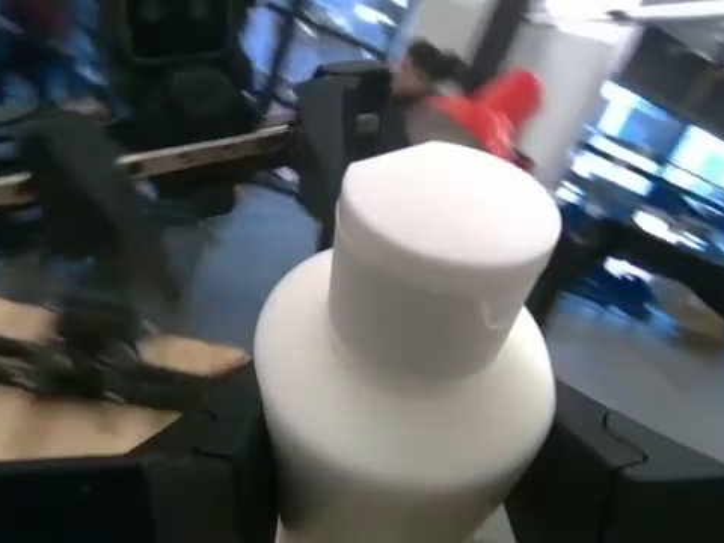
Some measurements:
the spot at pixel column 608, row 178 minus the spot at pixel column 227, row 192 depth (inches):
183.7
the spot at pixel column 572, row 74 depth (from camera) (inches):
169.1
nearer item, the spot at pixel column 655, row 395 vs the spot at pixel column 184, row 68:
spot at pixel column 184, row 68
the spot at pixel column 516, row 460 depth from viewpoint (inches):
2.6
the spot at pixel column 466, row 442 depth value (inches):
2.6
